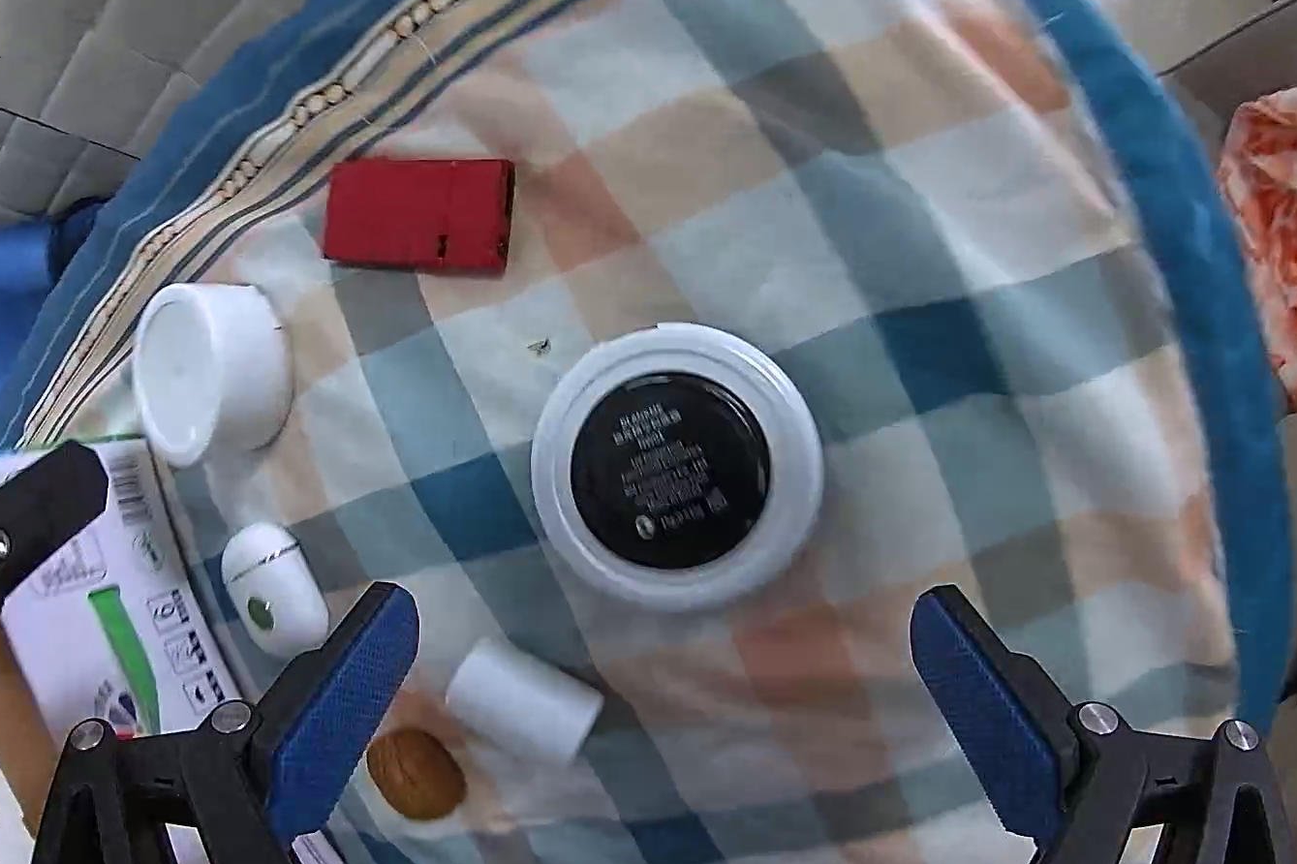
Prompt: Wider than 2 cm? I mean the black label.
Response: yes

